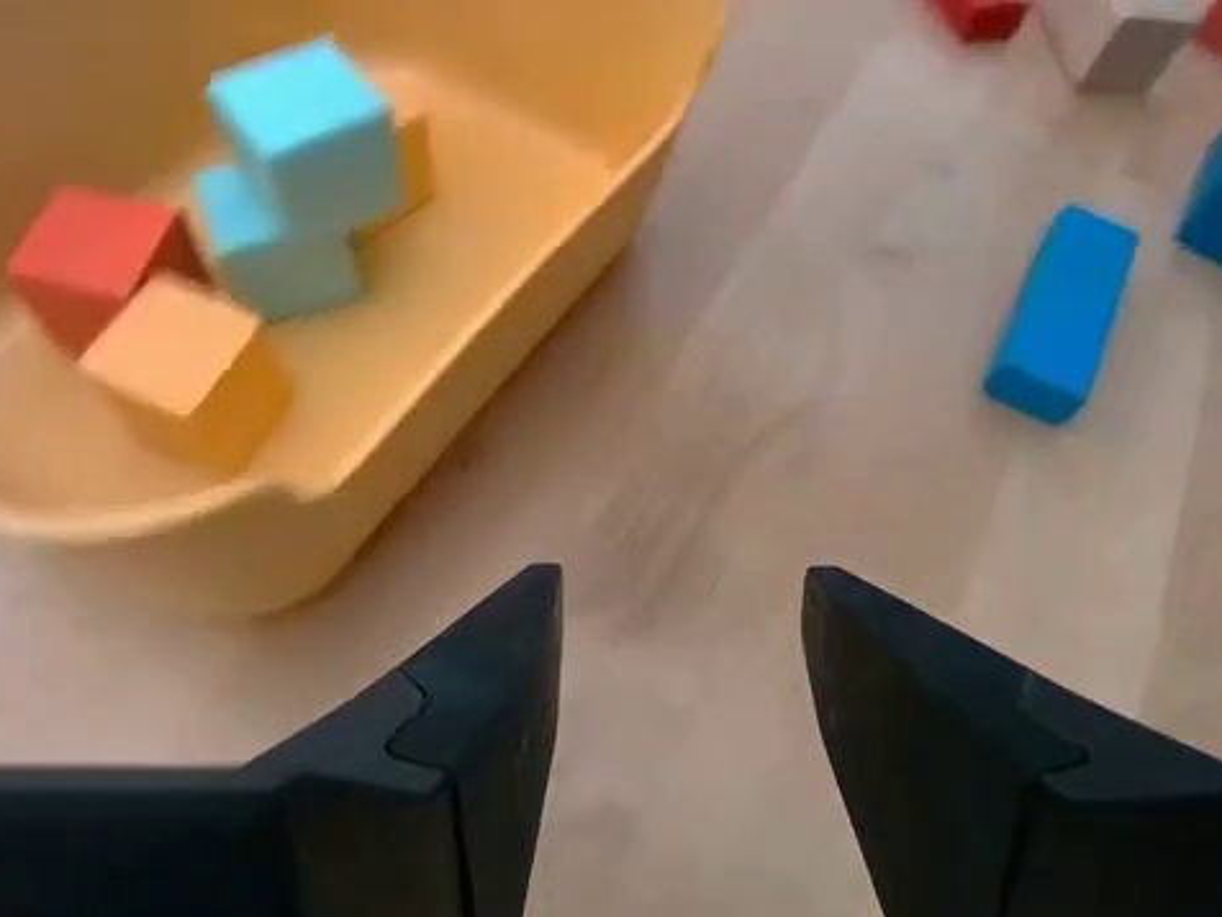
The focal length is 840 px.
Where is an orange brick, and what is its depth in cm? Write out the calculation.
Pixel: (180, 358)
Opposite edges: (139, 438), (248, 315)
Size in the image = sqrt((248 - 139)**2 + (438 - 315)**2) = 164 px
Physical size ~ 3.7 cm
Depth = focal length * physical size / size in the image = 840 * 3.7 / 164 = 19.0 cm
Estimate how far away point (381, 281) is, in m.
0.234
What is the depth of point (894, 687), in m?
0.080
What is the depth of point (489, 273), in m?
0.239
